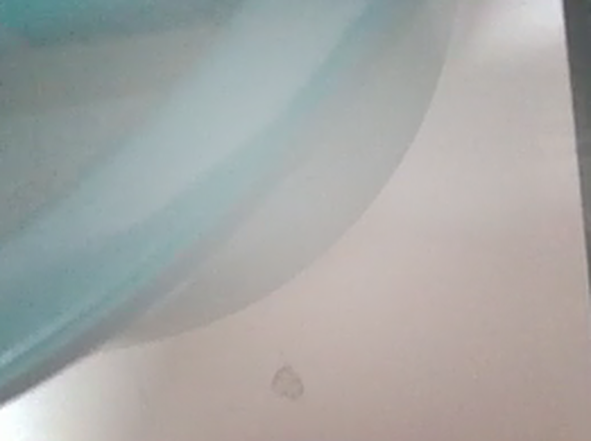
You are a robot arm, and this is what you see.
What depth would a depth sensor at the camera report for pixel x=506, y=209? approximately 10cm
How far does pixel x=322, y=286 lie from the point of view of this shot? approximately 10cm
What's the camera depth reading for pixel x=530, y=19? approximately 10cm
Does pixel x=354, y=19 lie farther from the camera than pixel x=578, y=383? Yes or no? no
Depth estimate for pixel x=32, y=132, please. approximately 11cm
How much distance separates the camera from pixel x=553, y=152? approximately 10cm
